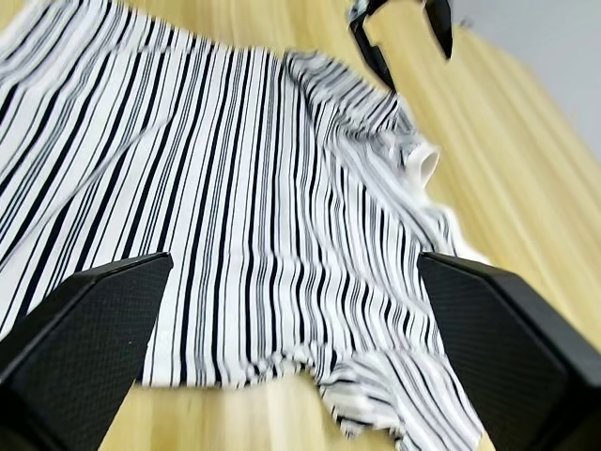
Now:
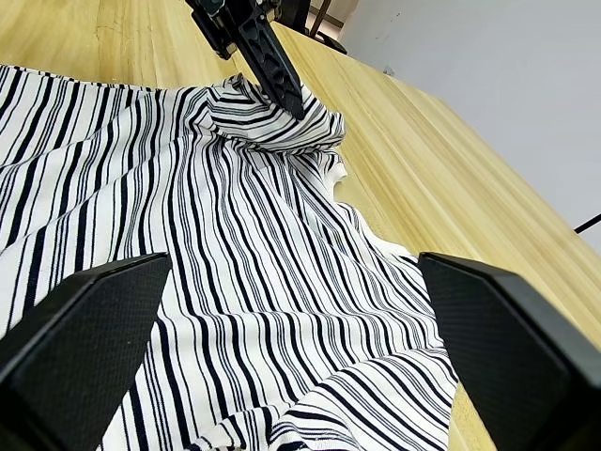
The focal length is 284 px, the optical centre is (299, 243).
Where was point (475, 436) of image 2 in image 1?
hidden
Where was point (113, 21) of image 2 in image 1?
out of view
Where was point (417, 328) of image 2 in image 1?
hidden
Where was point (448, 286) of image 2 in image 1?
on the gripper
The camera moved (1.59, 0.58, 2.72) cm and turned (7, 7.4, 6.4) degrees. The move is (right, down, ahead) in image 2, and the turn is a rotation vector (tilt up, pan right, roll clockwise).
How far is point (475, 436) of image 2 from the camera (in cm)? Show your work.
Match in image 1: hidden, so can't triangulate
Depth: about 20.2 cm
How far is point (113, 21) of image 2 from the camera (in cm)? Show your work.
Match in image 1: out of view, so can't triangulate
Depth: about 34.9 cm
